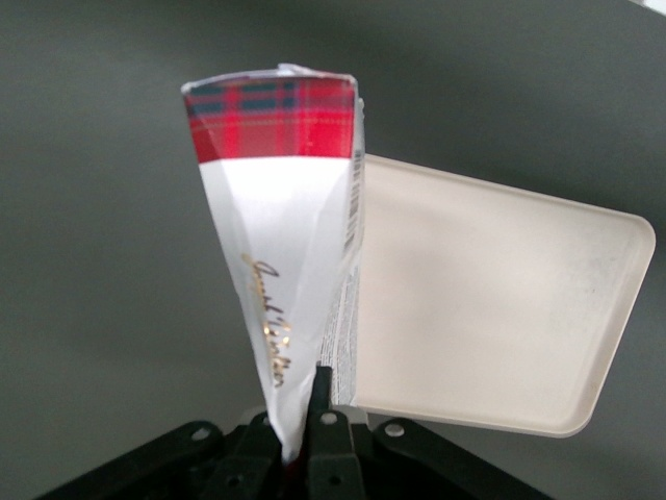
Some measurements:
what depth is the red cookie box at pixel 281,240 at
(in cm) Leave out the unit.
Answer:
9.9
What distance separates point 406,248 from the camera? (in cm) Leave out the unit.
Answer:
41.7
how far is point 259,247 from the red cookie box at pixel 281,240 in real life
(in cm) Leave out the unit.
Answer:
0.6
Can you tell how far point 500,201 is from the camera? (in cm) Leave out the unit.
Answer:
41.5
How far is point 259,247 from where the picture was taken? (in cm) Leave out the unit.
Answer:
9.8
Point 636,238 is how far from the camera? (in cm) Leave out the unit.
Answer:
43.8
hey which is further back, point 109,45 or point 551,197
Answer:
point 551,197
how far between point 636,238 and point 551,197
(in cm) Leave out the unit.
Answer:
11.4
